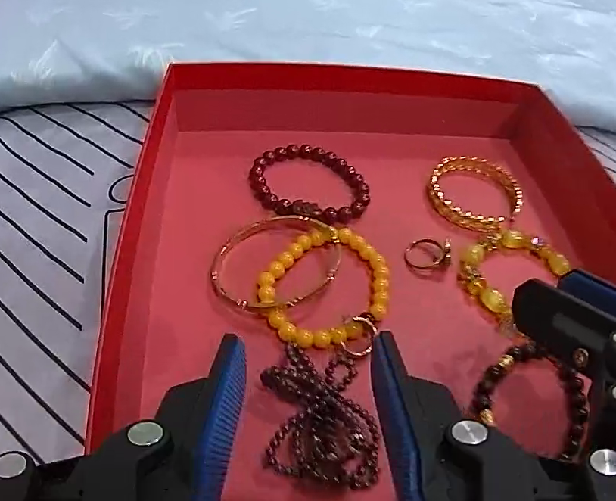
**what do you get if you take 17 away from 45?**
45 minus 17 is 28.

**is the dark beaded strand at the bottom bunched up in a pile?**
yes, it is

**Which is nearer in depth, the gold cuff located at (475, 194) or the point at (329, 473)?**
the point at (329, 473)

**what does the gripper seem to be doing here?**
it looks like it's picking up or sorting jewelry in a red box.

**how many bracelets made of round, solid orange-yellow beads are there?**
just one

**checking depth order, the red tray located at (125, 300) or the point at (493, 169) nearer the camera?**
the red tray located at (125, 300)

